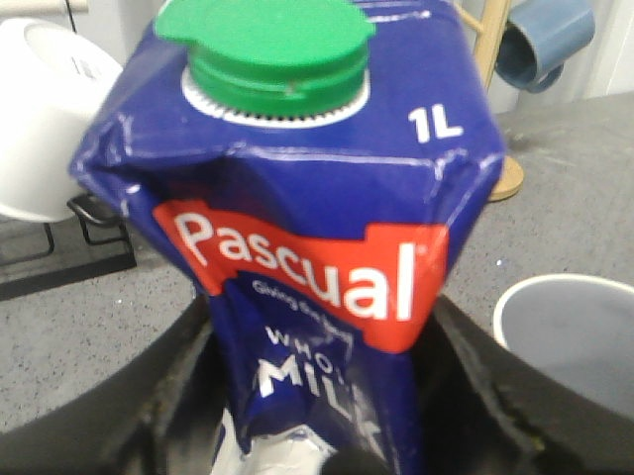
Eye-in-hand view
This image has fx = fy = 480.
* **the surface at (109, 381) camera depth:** 79 mm.
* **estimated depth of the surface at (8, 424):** 245 mm.
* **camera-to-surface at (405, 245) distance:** 70 mm.
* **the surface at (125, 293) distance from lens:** 333 mm.
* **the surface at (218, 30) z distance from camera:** 71 mm.
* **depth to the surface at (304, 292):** 81 mm.
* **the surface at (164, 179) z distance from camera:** 72 mm.
